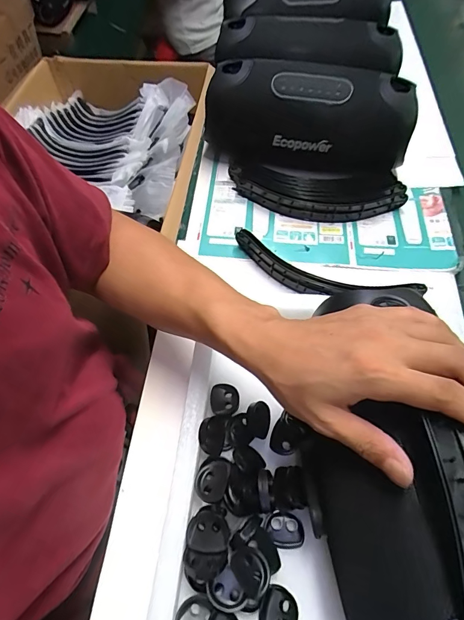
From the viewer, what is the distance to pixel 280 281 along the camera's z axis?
1.627 ft

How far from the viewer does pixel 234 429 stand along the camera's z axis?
372 mm

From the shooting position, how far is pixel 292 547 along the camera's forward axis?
32.5 centimetres

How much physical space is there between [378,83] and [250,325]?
0.415 meters

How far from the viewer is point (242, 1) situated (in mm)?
684

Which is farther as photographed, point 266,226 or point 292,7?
point 292,7

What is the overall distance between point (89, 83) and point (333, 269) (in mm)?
829

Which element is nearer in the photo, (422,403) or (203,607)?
(422,403)

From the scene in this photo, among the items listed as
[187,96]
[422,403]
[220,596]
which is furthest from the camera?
[187,96]

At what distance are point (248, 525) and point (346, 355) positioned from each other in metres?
0.184

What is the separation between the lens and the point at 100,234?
0.359 m

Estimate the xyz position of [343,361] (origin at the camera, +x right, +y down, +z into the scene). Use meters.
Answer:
(0.073, 0.034, 0.249)

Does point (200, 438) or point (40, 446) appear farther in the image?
point (200, 438)

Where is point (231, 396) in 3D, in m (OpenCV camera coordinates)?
(-0.001, 0.091, 0.397)

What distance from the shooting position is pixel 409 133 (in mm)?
545

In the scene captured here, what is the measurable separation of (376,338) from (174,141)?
25.60 inches

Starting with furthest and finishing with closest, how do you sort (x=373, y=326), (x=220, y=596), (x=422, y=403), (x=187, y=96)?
1. (x=187, y=96)
2. (x=220, y=596)
3. (x=373, y=326)
4. (x=422, y=403)

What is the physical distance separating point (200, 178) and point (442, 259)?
37.0 centimetres

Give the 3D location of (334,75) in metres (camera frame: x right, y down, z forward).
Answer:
(0.137, -0.313, 0.517)

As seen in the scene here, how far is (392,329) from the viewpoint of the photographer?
260 mm

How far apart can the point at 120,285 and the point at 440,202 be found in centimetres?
47.8

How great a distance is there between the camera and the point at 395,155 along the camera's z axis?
56.6cm

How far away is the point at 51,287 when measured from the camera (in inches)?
11.11
